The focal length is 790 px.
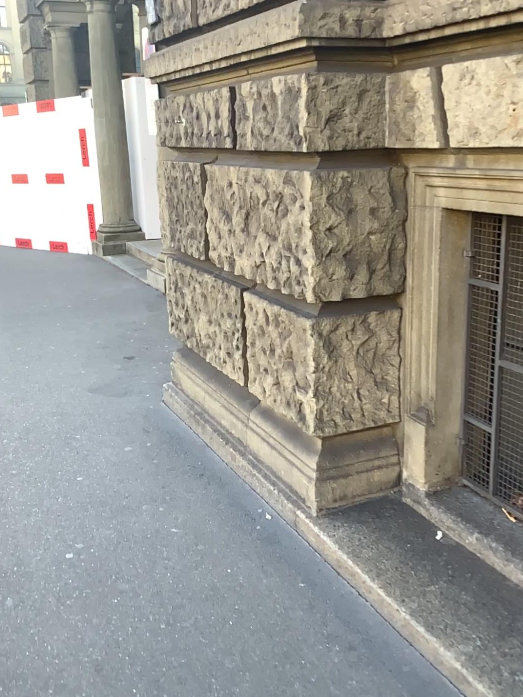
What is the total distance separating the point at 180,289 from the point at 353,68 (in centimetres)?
175

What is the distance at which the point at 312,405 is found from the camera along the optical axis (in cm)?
286

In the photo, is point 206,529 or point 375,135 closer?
point 375,135

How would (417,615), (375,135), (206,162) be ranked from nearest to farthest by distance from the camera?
(417,615) < (375,135) < (206,162)

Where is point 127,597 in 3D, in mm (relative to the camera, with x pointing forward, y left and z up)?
(2645, 439, -821)

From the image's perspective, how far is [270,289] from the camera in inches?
121

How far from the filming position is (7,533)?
10.3 feet

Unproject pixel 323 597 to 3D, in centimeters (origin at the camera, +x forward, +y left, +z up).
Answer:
(256, -20, -80)

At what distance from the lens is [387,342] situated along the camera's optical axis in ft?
9.40

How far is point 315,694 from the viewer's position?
2.13 m

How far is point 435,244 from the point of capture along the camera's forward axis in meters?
2.69

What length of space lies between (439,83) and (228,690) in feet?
6.14

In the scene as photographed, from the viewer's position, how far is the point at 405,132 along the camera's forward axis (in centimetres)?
252

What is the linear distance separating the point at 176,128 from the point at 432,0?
1.73m

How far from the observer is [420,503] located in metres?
2.84

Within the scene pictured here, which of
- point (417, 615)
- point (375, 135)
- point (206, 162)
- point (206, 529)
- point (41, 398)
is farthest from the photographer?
point (41, 398)

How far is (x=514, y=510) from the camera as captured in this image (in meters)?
2.64

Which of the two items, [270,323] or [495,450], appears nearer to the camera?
[495,450]

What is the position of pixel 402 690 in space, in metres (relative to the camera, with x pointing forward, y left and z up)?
(2.11, -0.37, -0.91)

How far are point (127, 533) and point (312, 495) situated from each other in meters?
0.72

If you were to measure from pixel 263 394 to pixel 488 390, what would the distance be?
955mm

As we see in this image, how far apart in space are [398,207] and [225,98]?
973mm
